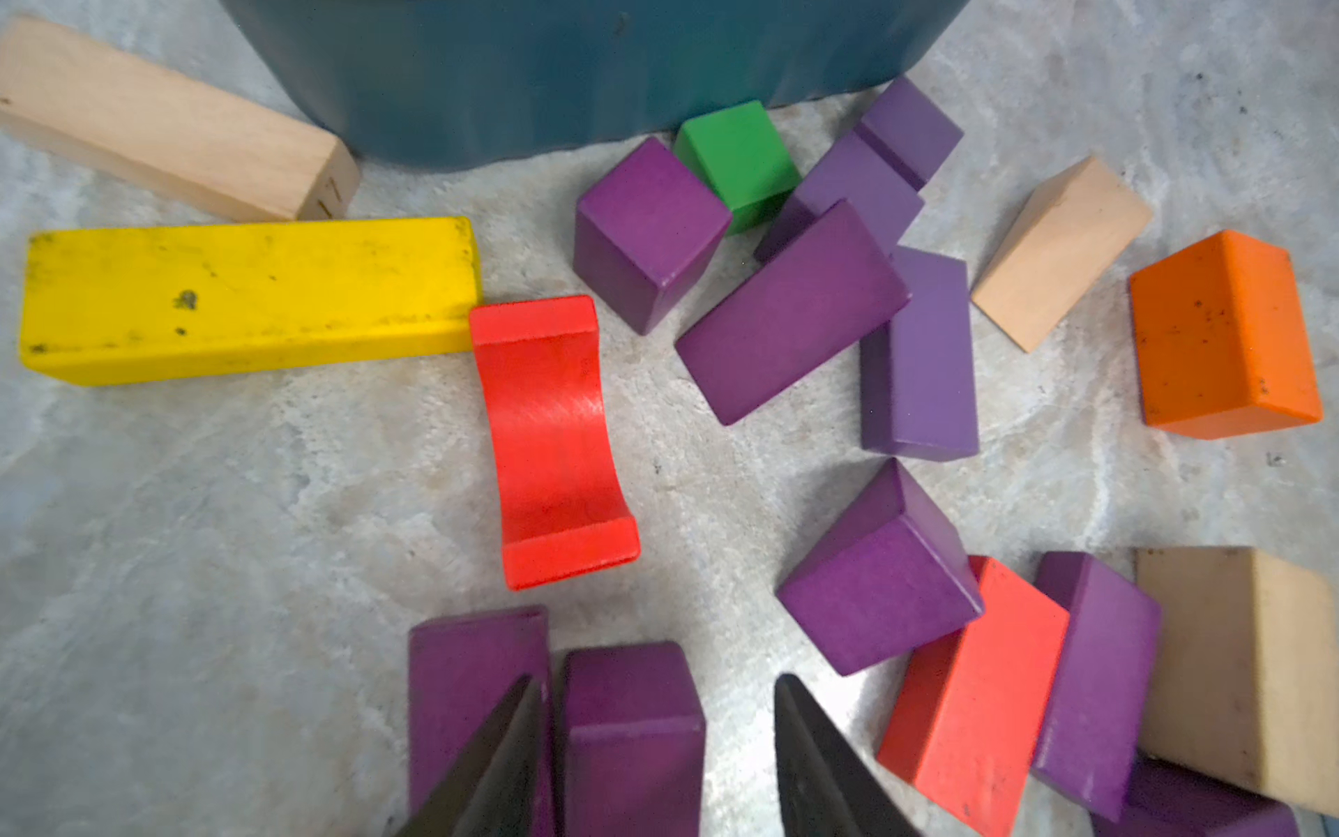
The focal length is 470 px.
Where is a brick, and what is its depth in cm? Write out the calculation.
Location: (631, 732)
Edges: (563, 739), (705, 739)
Apparent span = 705 - 563 = 142 px
True span: about 2.9 cm
Distance = focal length * true span / apparent span = 470 * 2.9 / 142 = 9.6 cm
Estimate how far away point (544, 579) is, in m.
0.09
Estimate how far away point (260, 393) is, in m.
0.12
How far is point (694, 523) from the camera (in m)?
0.13
